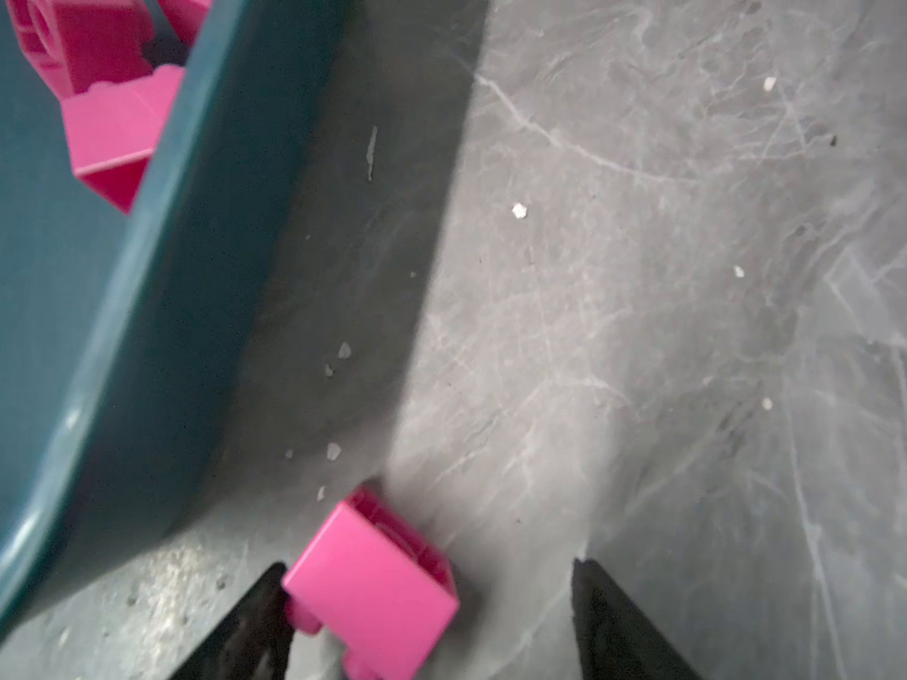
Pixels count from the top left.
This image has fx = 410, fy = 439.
<question>In the gripper's own frame, what is the left/right and up/down move toward the shallow dark teal plastic bin located at (35, 328)?
A) 4 inches left, 2 inches down
B) 4 inches right, 2 inches down
C) 4 inches right, 2 inches up
D) 4 inches left, 2 inches up</question>
<answer>D</answer>
<question>Left or right: which way must the jaws travel to line up with the glossy studded pink brick located at (369, 580)?
A) left
B) right</question>
<answer>A</answer>
<question>Forward gap along the tool axis between gripper tips and the shallow dark teal plastic bin located at (35, 328)?
A) 1 inch
B) 5 inches
C) 3 inches
D) 2 inches</question>
<answer>D</answer>
